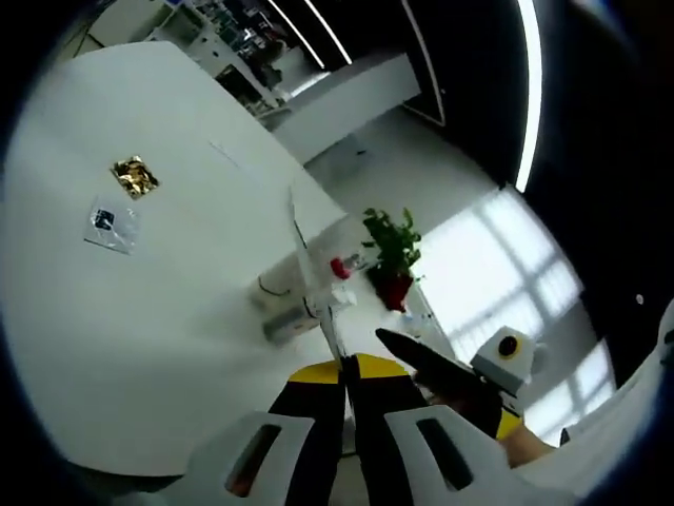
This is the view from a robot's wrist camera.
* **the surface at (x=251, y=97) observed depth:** 2.24 meters
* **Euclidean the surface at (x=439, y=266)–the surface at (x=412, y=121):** 2.60 meters
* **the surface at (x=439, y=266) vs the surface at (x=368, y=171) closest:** the surface at (x=439, y=266)
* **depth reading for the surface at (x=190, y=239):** 0.25 meters
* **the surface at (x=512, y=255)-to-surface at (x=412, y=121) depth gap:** 1.24 meters
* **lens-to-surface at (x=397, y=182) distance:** 2.97 meters
